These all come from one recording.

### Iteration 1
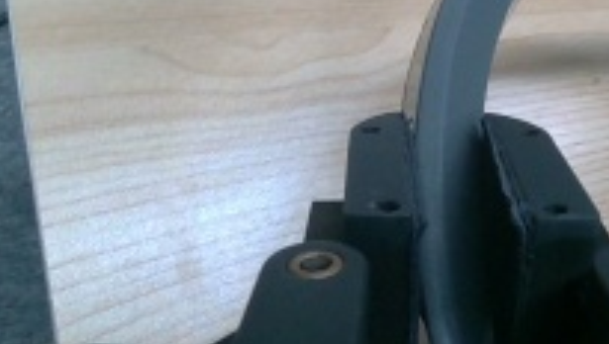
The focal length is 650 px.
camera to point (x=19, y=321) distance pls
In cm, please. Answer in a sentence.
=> From the lens, point (x=19, y=321) is about 75.7 cm away.
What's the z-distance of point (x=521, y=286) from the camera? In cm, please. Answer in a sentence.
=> The distance from the camera to point (x=521, y=286) is 7.7 cm.
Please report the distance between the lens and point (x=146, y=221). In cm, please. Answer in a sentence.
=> The camera is separated from point (x=146, y=221) by 17.8 cm.
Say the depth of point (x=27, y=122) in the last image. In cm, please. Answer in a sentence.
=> Point (x=27, y=122) in the last image appears at a camera distance of 18.2 cm.
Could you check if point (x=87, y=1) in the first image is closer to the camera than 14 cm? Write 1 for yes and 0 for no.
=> 0

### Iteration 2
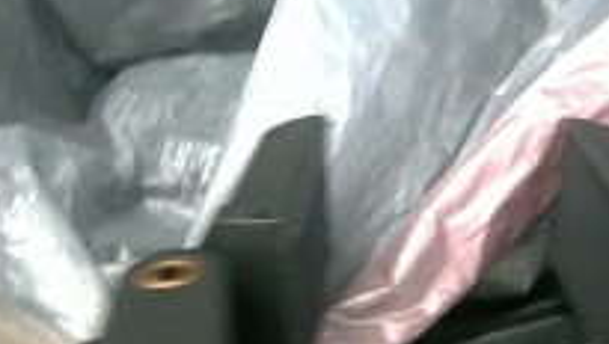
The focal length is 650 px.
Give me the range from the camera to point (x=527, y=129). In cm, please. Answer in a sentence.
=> Point (x=527, y=129) has a depth from the camera of 9.6 cm.
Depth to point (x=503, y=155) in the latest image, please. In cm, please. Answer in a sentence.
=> From where the picture was taken, point (x=503, y=155) in the latest image is about 9.5 cm away.
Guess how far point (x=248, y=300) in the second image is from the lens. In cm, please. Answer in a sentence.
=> Looking through the camera, point (x=248, y=300) in the second image is about 8.0 cm away.

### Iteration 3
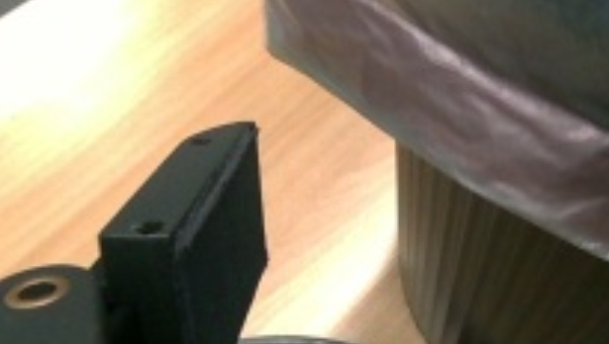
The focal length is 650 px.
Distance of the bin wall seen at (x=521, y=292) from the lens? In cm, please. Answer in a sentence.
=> The camera sees the bin wall seen at (x=521, y=292) at a depth of 20.4 cm.
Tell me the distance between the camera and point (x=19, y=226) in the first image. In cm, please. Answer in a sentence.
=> Point (x=19, y=226) in the first image sits 79.1 cm from the camera.

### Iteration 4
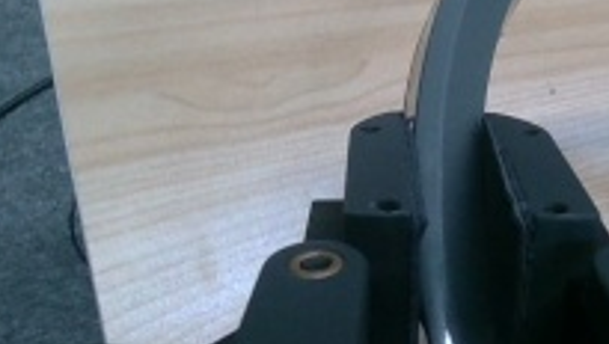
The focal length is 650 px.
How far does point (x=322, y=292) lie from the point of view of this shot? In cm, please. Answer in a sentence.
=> The distance between the camera and point (x=322, y=292) comes out to 7.2 cm.
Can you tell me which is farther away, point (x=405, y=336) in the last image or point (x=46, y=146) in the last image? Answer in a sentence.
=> Given point (x=405, y=336) in the last image and point (x=46, y=146) in the last image, the farther one from the lens is point (x=46, y=146) in the last image.

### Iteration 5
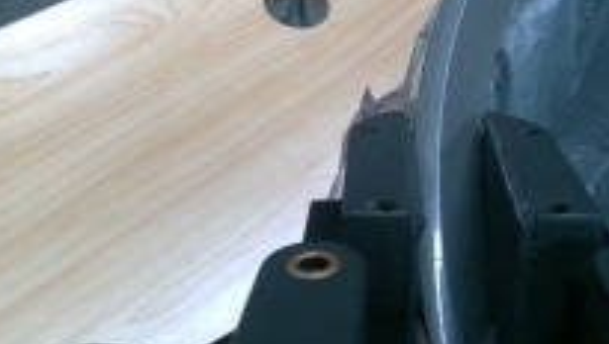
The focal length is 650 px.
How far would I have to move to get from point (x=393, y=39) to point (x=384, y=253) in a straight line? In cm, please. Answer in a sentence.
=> The distance of point (x=393, y=39) from point (x=384, y=253) is about 42.3 cm.
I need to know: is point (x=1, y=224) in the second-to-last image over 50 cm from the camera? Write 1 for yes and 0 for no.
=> 1
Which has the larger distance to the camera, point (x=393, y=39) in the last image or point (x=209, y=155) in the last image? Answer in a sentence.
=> When point (x=393, y=39) in the last image and point (x=209, y=155) in the last image are compared by camera distance, the farther is point (x=393, y=39) in the last image.
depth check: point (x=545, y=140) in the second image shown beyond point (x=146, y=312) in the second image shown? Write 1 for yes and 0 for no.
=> 1
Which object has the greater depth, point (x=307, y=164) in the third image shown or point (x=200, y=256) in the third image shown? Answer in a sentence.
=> Comparing how far point (x=307, y=164) in the third image shown and point (x=200, y=256) in the third image shown are from the camera, the farther is point (x=307, y=164) in the third image shown.
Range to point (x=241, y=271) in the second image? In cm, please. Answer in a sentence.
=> The distance between the lens and point (x=241, y=271) in the second image is 8.0 cm.
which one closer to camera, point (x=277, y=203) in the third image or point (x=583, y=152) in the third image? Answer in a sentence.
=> Between point (x=277, y=203) in the third image and point (x=583, y=152) in the third image, the lens is nearest to point (x=583, y=152) in the third image.
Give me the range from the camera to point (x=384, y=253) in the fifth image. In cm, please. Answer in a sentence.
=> From where the picture was taken, point (x=384, y=253) in the fifth image is about 8.3 cm away.
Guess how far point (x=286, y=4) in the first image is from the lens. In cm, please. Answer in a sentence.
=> Point (x=286, y=4) in the first image is at a depth of 20.9 cm.
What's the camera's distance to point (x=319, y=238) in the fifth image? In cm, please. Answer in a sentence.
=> The depth of point (x=319, y=238) in the fifth image is 9.0 cm.
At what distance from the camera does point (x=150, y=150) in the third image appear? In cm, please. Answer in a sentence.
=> Point (x=150, y=150) in the third image sits 40.8 cm from the camera.
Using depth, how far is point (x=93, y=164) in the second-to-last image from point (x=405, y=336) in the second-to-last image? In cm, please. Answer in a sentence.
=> Going straight from point (x=93, y=164) in the second-to-last image to point (x=405, y=336) in the second-to-last image covers 16.1 cm.
